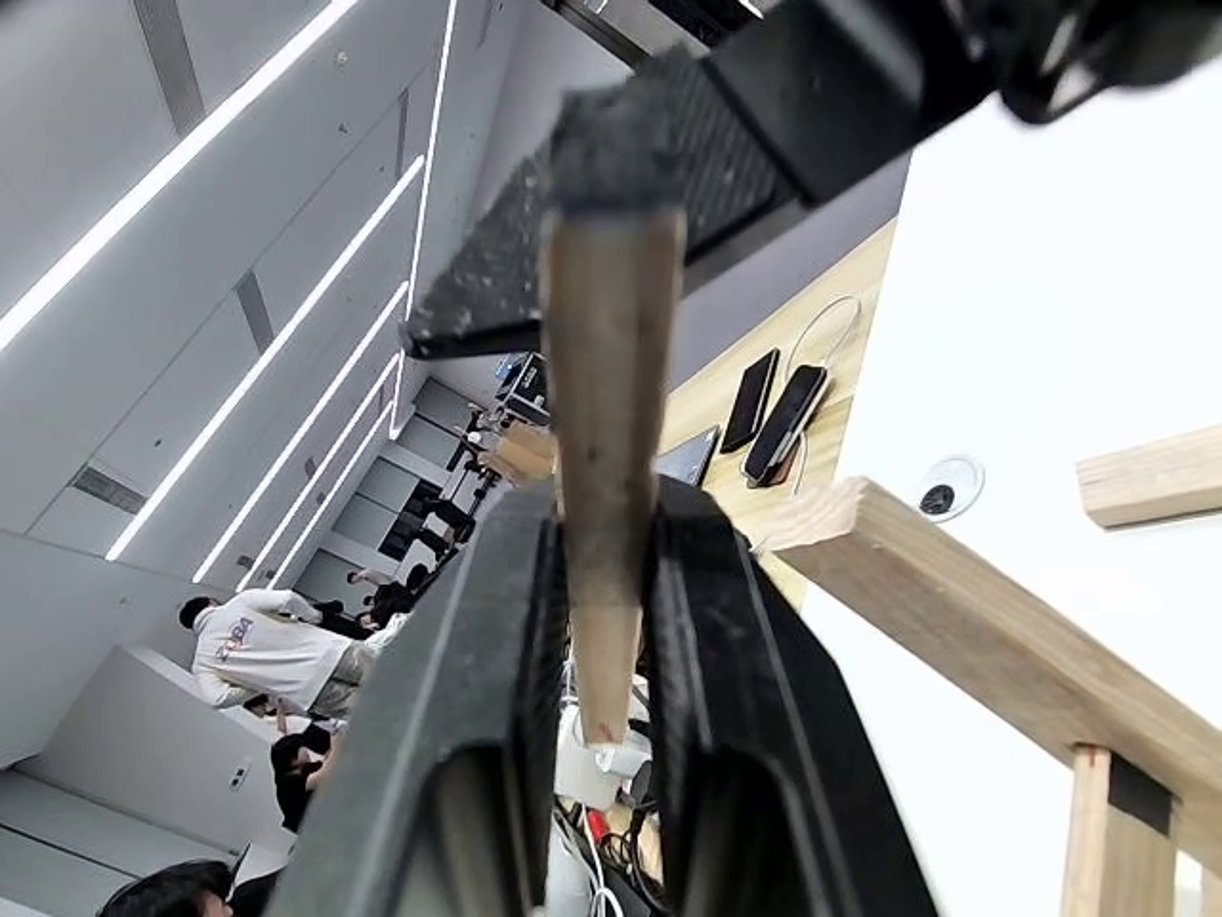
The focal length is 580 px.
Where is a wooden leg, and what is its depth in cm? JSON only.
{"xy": [1121, 826], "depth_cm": 15.4}
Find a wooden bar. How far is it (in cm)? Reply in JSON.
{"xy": [923, 587], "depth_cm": 15.1}
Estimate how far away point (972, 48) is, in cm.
8.5
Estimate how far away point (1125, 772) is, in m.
0.161
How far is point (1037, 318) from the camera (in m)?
0.450
